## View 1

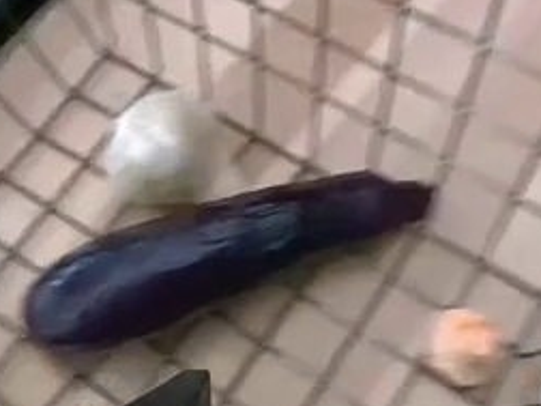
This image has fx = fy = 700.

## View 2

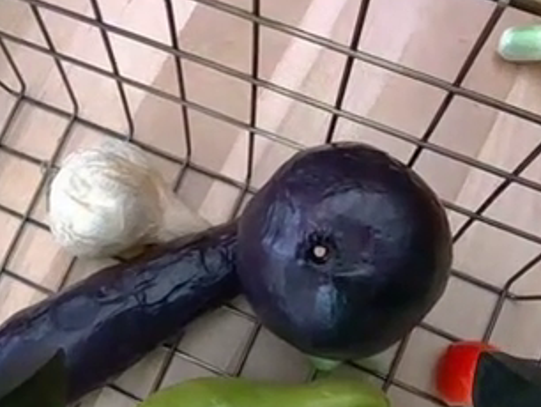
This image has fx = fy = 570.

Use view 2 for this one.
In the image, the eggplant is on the left.
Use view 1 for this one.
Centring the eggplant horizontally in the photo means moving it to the right.
